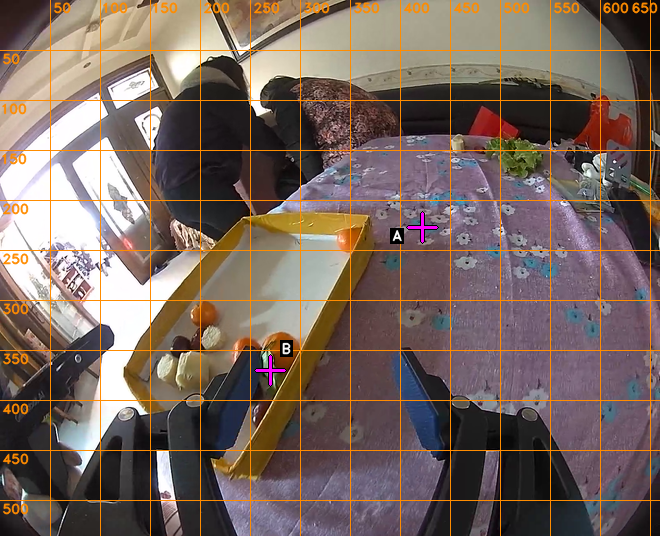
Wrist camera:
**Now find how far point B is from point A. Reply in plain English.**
The Euclidean distance from point A to point B measures 261 mm.

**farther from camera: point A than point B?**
Yes

